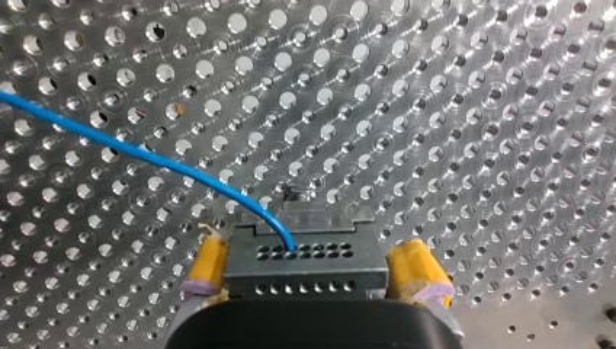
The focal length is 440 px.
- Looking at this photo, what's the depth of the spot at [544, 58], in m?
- 0.229 metres
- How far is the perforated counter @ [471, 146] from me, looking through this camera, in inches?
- 9.8 inches
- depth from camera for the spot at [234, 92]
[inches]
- 9.0 inches
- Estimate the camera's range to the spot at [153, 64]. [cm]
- 22.2 centimetres
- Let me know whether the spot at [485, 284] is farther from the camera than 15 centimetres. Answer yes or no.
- yes
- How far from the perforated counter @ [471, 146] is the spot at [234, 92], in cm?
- 13.6 centimetres
